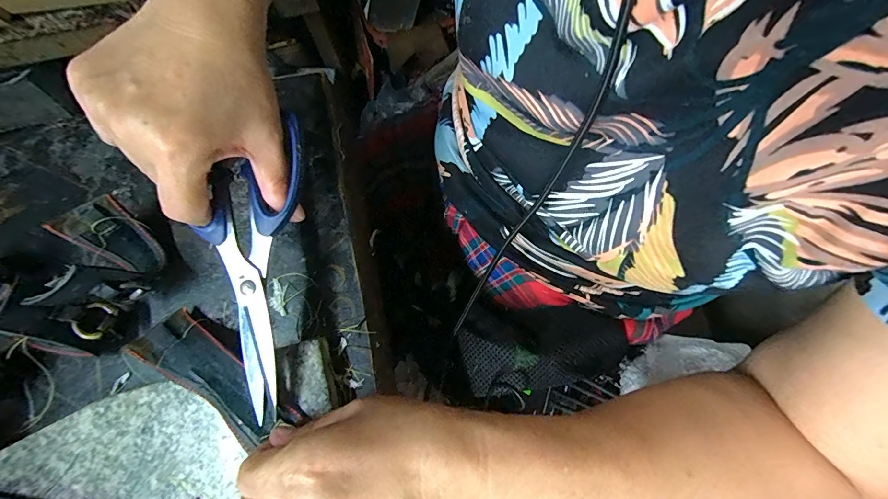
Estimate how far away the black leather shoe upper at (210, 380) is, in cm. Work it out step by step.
Edge pixels: (147, 332), (269, 432)
Real size ≈ 10.2 cm
Size in pixels = sqrt((269 - 147)^2 + (432 - 332)^2) = 158 px
Focal length ≈ 380 px
Depth = focal length * real size / size in pixels = 380 * 10.2 / 158 = 24.5 cm
